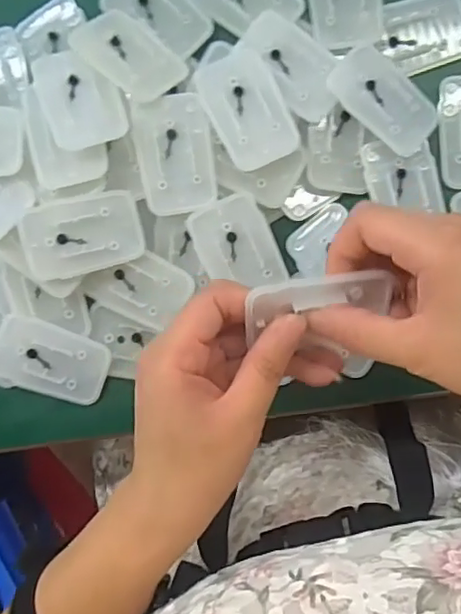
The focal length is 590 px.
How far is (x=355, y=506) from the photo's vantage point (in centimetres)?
34.3

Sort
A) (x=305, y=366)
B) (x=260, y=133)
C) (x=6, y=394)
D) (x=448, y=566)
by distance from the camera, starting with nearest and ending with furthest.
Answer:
(x=448, y=566) → (x=305, y=366) → (x=260, y=133) → (x=6, y=394)

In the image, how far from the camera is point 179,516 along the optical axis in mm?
259

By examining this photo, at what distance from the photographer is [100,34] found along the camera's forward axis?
35.8 centimetres

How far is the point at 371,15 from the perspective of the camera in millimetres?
351

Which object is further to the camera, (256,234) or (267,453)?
(267,453)

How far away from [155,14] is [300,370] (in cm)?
24.0

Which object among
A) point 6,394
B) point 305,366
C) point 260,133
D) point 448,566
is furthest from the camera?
point 6,394

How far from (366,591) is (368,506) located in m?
0.126

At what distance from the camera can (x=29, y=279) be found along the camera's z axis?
14.58 inches

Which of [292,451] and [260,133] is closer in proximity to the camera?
[260,133]

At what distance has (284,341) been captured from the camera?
0.264 meters

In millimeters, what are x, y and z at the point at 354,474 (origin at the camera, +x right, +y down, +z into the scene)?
(77, 103, 360)

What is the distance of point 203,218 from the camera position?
35.2 cm

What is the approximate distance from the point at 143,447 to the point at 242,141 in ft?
0.601

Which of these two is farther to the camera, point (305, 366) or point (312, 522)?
point (312, 522)

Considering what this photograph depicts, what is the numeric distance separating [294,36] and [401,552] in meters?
0.288

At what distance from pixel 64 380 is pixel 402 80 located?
28.1 centimetres

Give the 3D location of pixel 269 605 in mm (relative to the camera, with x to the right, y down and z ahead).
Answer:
(15, 114, 226)

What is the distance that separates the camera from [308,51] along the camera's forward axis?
1.146ft

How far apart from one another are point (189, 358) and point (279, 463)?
179 mm

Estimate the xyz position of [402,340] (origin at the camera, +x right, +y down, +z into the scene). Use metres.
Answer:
(0.072, 0.014, 0.242)

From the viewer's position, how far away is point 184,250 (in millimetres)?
367
